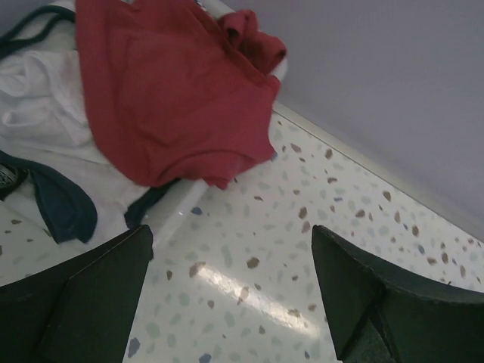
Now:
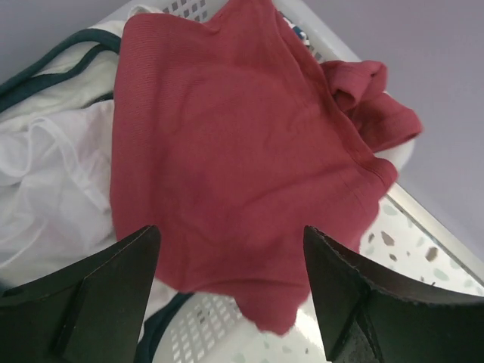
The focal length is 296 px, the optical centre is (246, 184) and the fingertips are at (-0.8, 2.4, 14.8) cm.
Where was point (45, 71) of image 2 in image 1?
[19, 37]
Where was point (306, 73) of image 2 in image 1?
[208, 30]
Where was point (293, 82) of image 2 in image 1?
[200, 37]
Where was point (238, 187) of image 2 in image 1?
[175, 106]
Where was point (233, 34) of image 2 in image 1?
[151, 10]
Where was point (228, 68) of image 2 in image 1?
[152, 32]
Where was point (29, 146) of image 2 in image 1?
[26, 72]
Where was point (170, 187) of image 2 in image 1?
[128, 107]
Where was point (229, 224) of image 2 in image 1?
[174, 130]
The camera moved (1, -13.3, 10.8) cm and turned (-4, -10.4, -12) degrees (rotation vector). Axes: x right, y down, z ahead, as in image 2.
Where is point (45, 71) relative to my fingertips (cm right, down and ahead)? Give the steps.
Same point in image 1: (19, 37)
Lens distortion: small
Without the rotation = (19, 37) rotated by (4, 10.4, 12) degrees = (121, -9)
Shift in y = -9 - 71 = -80 px
Pixels from centre = -9 - 184 = -193 px
Depth = (focal length · move down - pixels from centre · move ahead) / shift = (296 · (-13.3) - (-193) · 10.8) / (-80) = (-3936.8 - (-2084.4)) / (-80) = -1852.4 / (-80) = 23.2 cm
Right of the camera ≈ -16.0 cm
Down from the camera ≈ -9.0 cm
Offset = (right, down, depth) - fingertips = (-16.0, -9.0, 23.2) - (-0.8, 2.4, 14.8) = (-15.2, -11.4, 8.4) cm
Between the fingers? no
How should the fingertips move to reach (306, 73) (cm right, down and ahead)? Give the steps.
Same point in image 1: (208, 30)
Lens distortion: small
Without the rotation = (208, 30) rotated by (4, 10.4, 12) degrees = (298, 3)
Shift in y = 3 - 73 = -70 px
Pixels from centre = 3 - 184 = -181 px
Depth = (focal length · move down - pixels from centre · move ahead) / shift = (296 · (-13.3) - (-181) · 10.8) / (-70) = (-3936.8 - (-1954.8)) / (-70) = -1982 / (-70) = 28.3 cm
Right of the camera = (x - centre x) · depth / focal length = (306 - 246) · 28.3 / 296 = 5.7 cm
Down from the camera = (y - centre y) · depth / focal length = (73 - 184) · 28.3 / 296 = -10.6 cm
Offset = (right, down, depth) - fingertips = (5.7, -10.6, 28.3) - (-0.8, 2.4, 14.8) = (6.5, -13.0, 13.5) cm
Between the fingers? no
